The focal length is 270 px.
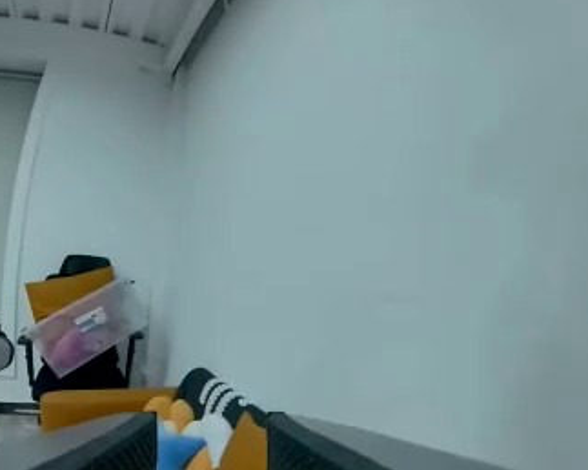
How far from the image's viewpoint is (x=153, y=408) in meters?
0.837

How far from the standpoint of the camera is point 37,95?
1.339 meters

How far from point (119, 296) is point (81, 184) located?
90.5cm

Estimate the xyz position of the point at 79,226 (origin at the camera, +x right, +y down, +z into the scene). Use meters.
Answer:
(-1.376, -0.100, 1.444)

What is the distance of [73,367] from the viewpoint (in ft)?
3.066

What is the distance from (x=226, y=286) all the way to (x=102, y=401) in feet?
2.251

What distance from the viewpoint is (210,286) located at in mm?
1154

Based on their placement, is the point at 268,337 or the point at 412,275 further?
the point at 268,337

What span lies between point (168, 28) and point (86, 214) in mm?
1601

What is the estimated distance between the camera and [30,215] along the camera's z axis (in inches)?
48.97

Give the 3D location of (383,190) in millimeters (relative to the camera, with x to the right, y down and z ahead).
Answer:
(195, -98, 626)

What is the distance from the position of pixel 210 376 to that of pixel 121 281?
2.360 feet

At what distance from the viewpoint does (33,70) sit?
137.5cm

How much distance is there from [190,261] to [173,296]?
0.292 metres

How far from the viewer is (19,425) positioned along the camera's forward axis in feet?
2.804

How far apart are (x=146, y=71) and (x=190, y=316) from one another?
6.620ft

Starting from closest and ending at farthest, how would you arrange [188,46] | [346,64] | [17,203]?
[346,64]
[17,203]
[188,46]

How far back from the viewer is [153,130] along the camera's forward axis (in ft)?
6.238

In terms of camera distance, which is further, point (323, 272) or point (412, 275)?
point (323, 272)

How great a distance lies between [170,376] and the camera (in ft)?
4.426

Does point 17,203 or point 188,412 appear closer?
point 188,412

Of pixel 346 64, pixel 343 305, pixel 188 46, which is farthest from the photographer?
pixel 188 46

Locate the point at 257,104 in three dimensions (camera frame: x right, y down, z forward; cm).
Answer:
(-12.8, -53.7, 110.7)
